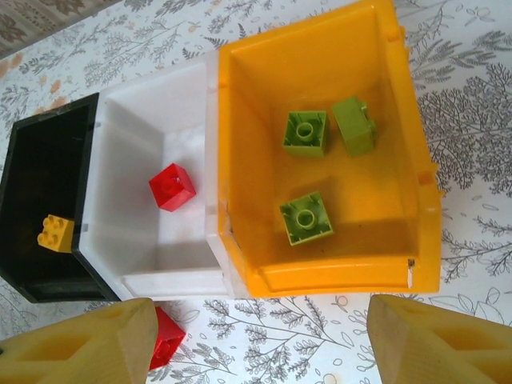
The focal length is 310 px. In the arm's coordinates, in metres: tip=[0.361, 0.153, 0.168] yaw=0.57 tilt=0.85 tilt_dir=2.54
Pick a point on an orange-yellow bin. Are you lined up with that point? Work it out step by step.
Orange-yellow bin: pixel (336, 276)
Going straight down, the gripper lands at: (345, 301)
Gap right in the picture ~ 0.002 m
Gap up in the picture ~ 0.016 m
Picture right, in the arm's axes = (cos(yaw), sin(yaw)) = (cos(0.57), sin(0.57)) = (0.842, 0.540)
Picture up, in the arm's axes = (-sin(yaw), cos(yaw)) = (-0.540, 0.842)
Move = gap right * picture right + gap up * picture up = 0.002 * (0.842, 0.540) + 0.016 * (-0.540, 0.842) = (-0.007, 0.015) m
Target = tip + move = (0.361, 0.153) + (-0.007, 0.015) = (0.354, 0.168) m
Distance to move = sqrt((-0.007)**2 + 0.015**2) = 0.017 m
Lined up (within 0.02 m)? 0.017 < 0.02, so yes
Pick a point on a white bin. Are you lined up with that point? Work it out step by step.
White bin: pixel (137, 241)
Going straight down, the gripper lands at: (345, 301)
Gap right in the picture ~ -0.172 m
Gap up in the picture ~ 0.053 m
Picture right, in the arm's axes = (cos(yaw), sin(yaw)) = (cos(0.57), sin(0.57)) = (0.842, 0.540)
Picture up, in the arm's axes = (-sin(yaw), cos(yaw)) = (-0.540, 0.842)
Move = gap right * picture right + gap up * picture up = -0.172 * (0.842, 0.540) + 0.053 * (-0.540, 0.842) = (-0.173, -0.048) m
Target = tip + move = (0.361, 0.153) + (-0.173, -0.048) = (0.188, 0.105) m
Distance to move = sqrt((-0.173)**2 + (-0.048)**2) = 0.180 m
Lined up (within 0.02 m)? 0.180 >= 0.02, so no
